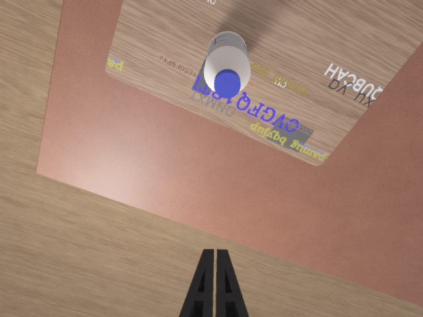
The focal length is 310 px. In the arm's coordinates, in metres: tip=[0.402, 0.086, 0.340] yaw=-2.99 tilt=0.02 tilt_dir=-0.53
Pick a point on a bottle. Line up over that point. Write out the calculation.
Bottle: at (227, 65)
Where the gripper would land: (222, 66)
Error right in the image ≈ 0.005 m
Error up in the image ≈ 0.001 m
Image right, in the arm's axes = (cos(yaw), sin(yaw)) = (cos(-2.99), sin(-2.99)) = (-0.989, -0.151)
Image up, in the arm's axes = (-sin(yaw), cos(yaw)) = (0.151, -0.989)
Move = error right × image right + error up × image up = 0.005 × (-0.989, -0.151) + 0.001 × (0.151, -0.989) = (-0.005, -0.002) m
New position = tip + move = (0.402, 0.086) + (-0.005, -0.002) = (0.397, 0.084) m
Distance to move = √((-0.005)² + (-0.002)²) = 0.005 m
Lined up before the move (within 0.02 m)? 0.005 < 0.02, so yes
